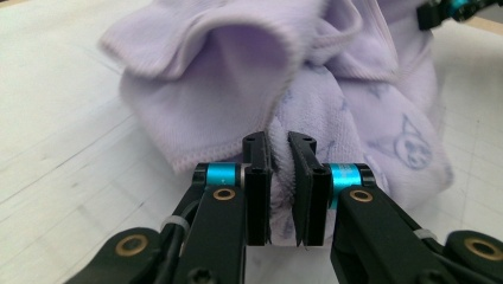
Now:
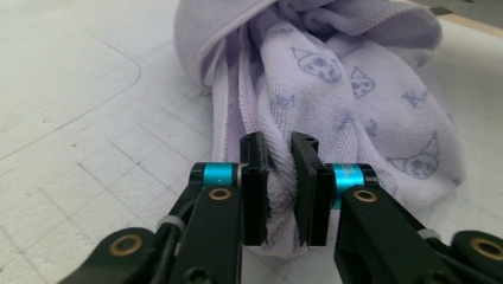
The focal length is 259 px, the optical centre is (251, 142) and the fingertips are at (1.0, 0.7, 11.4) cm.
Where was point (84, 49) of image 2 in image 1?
[86, 73]
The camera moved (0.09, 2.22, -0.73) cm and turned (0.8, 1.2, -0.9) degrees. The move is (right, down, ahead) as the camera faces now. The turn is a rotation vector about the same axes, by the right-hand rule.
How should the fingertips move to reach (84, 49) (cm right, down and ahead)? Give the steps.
Same point in image 1: (86, 73)
Lens distortion: small
Corrected for the turn = (86, 73) rotated by (-0.8, -1.2, 0.9) degrees = (80, 73)
Disparity in y = 73 - 49 = 24 px
Pixels from centre = 73 - 142 = -69 px
Depth = (focal length * move down - pixels from centre * move ahead) / disparity = (259 * 2.22 - (-69) * (-0.73)) / 24 = (574.98 - 50.37) / 24 = 524.61 / 24 = 21.9 cm
Right of the camera: about -14.3 cm
Down from the camera: about -8.0 cm
Offset = (right, down, depth) - fingertips = (-14.3, -8.0, 21.9) - (1.0, 0.7, 11.4) = (-15.3, -8.7, 10.5) cm
Between the fingers? no
